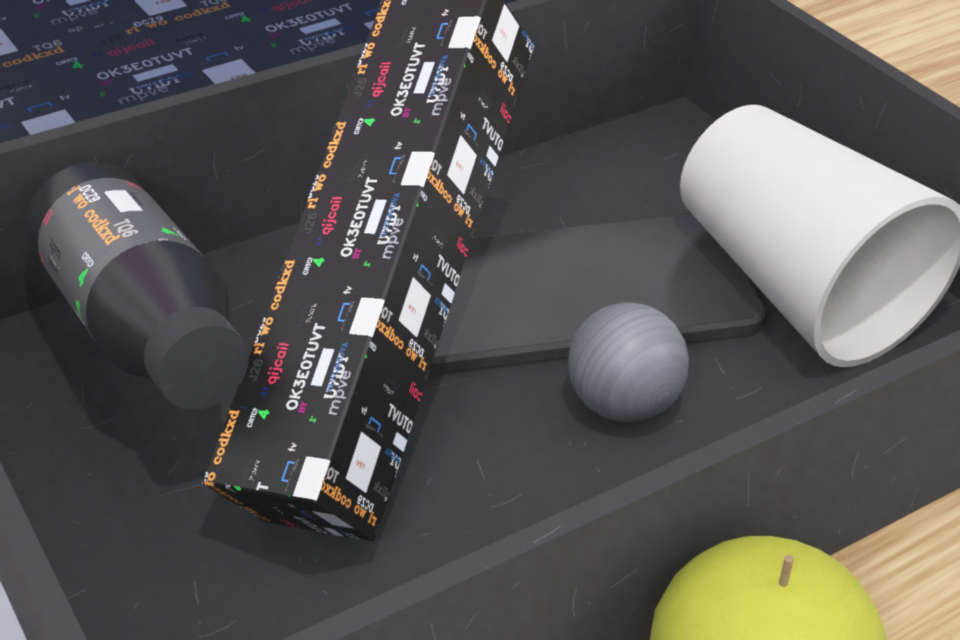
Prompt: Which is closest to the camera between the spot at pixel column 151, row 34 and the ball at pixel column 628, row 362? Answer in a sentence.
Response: In the depth comparison of the spot at pixel column 151, row 34 and the ball at pixel column 628, row 362, the closer one is the ball at pixel column 628, row 362.

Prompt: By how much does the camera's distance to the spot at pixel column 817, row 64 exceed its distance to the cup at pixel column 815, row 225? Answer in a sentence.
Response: Compared with the cup at pixel column 815, row 225, the spot at pixel column 817, row 64 is farther from the lens by 0.093 meters.

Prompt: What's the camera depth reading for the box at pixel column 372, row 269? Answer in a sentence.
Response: The box at pixel column 372, row 269 lies at roughly 0.454 meters from the camera.

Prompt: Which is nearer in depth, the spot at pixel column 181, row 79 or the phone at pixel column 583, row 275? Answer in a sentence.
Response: Of the spot at pixel column 181, row 79 and the phone at pixel column 583, row 275, the camera is closer to the phone at pixel column 583, row 275.

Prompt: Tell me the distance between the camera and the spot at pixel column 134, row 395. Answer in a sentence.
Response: The camera sees the spot at pixel column 134, row 395 at a depth of 0.520 meters.

